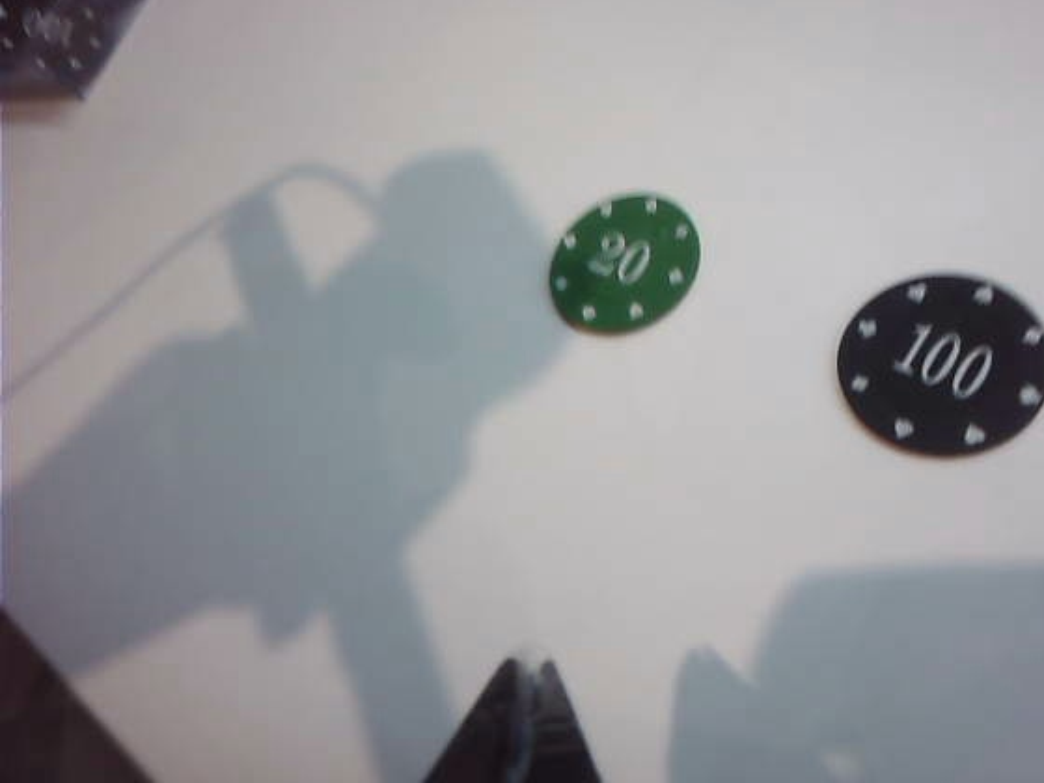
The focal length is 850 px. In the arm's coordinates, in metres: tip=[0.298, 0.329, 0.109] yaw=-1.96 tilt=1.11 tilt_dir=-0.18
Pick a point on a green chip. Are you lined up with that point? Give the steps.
Green chip: pixel (625, 261)
Going straight down, the gripper lands at: (711, 723)
Gap right in the image ≈ -0.017 m
Gap up in the image ≈ 0.101 m
Image right, in the arm's axes = (cos(yaw), sin(yaw)) = (cos(-1.96), sin(-1.96)) = (-0.379, -0.925)
Image up, in the arm's axes = (-sin(yaw), cos(yaw)) = (0.925, -0.379)
Move = gap right × image right + gap up × image up = -0.017 × (-0.379, -0.925) + 0.101 × (0.925, -0.379) = (0.100, -0.023) m
New position = tip + move = (0.298, 0.329) + (0.100, -0.023) = (0.398, 0.306) m
Length of the move = √(0.100² + (-0.023)²) = 0.103 m
Lined up (within 0.02 m)? 0.103 ≥ 0.02, so no
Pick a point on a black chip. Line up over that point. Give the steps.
Black chip: pixel (942, 364)
Going straight down, the gripper lands at: (711, 723)
Gap right in the image ≈ 0.049 m
Gap up in the image ≈ 0.063 m
Image right, in the arm's axes = (cos(yaw), sin(yaw)) = (cos(-1.96), sin(-1.96)) = (-0.379, -0.925)
Image up, in the arm's axes = (-sin(yaw), cos(yaw)) = (0.925, -0.379)
Move = gap right × image right + gap up × image up = 0.049 × (-0.379, -0.925) + 0.063 × (0.925, -0.379) = (0.040, -0.069) m
New position = tip + move = (0.298, 0.329) + (0.040, -0.069) = (0.338, 0.260) m
Length of the move = √(0.040² + (-0.069)²) = 0.080 m
Lined up before the move (within 0.02 m)? 0.080 ≥ 0.02, so no
